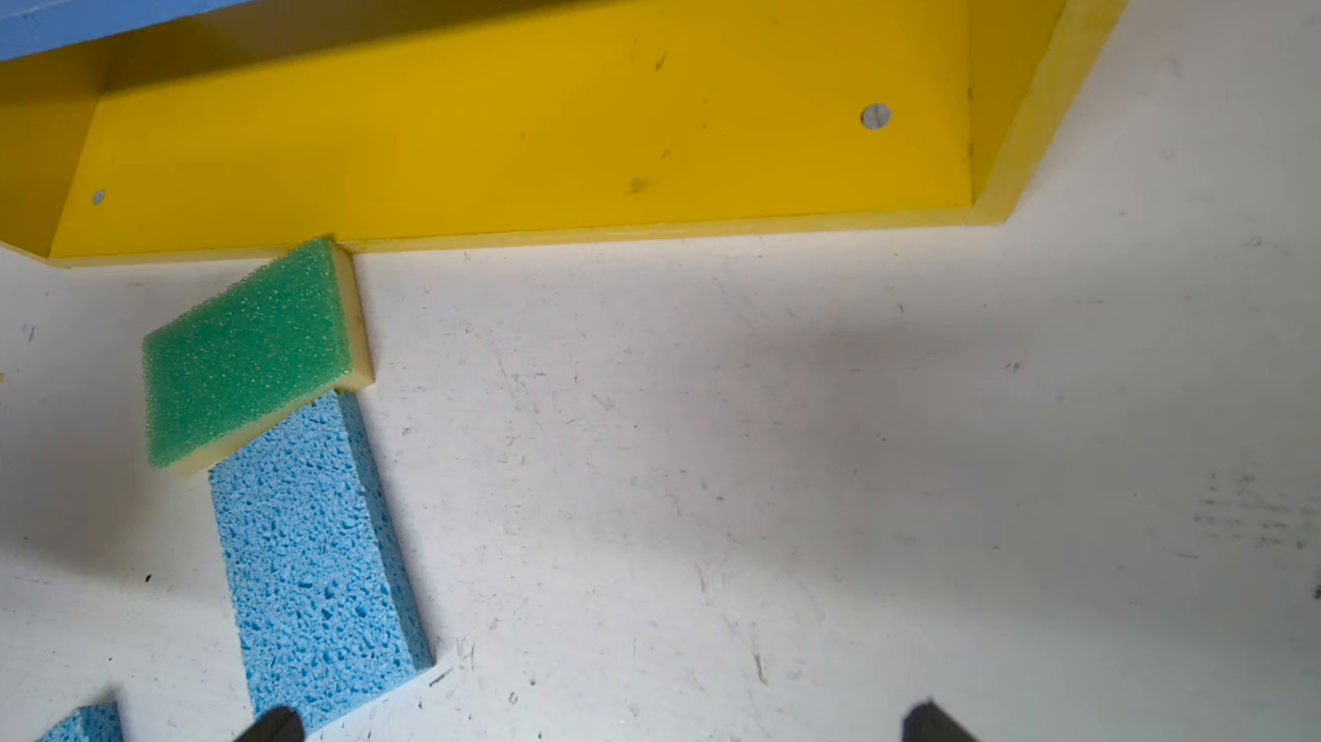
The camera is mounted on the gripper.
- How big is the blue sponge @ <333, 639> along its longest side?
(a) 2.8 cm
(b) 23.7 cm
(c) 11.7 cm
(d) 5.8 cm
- c
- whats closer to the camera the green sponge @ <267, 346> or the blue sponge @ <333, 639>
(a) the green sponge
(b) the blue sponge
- b
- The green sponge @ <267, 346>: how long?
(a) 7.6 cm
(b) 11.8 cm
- b
